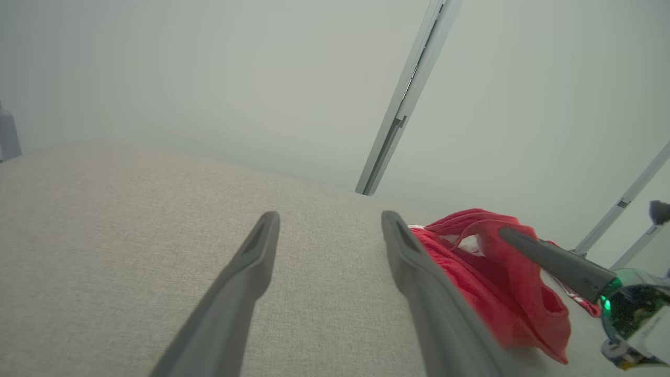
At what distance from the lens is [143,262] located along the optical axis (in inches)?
8.45

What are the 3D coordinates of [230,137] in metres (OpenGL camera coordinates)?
(-0.288, 0.168, -0.700)

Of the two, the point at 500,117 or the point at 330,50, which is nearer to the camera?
the point at 330,50

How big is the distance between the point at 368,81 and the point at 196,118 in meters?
0.462

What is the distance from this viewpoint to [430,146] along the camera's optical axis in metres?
0.785

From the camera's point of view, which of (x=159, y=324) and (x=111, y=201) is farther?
(x=111, y=201)

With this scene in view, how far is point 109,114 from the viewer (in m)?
0.633

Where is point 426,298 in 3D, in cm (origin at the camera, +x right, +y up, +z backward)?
(2.4, -2.7, -6.8)

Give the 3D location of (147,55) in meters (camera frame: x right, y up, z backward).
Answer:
(-0.443, 0.337, -0.583)

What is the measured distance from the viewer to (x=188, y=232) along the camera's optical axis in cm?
26.0

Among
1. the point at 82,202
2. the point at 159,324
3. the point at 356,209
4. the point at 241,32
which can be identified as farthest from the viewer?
the point at 241,32

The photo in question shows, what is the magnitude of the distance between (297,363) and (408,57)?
0.710 meters

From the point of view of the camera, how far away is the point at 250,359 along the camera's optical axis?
0.580ft

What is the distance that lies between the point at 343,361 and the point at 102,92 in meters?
0.811

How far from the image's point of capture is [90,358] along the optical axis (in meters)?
0.148

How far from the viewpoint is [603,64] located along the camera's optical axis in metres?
0.699

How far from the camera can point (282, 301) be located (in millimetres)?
224

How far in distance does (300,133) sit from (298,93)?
0.106 meters

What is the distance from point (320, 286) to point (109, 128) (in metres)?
0.753

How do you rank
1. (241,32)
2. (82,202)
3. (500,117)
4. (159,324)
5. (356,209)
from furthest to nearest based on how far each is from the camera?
(500,117)
(241,32)
(356,209)
(82,202)
(159,324)

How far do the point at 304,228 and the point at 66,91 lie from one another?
74.5 centimetres

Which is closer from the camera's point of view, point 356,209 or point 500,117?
point 356,209

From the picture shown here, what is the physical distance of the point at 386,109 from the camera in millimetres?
714
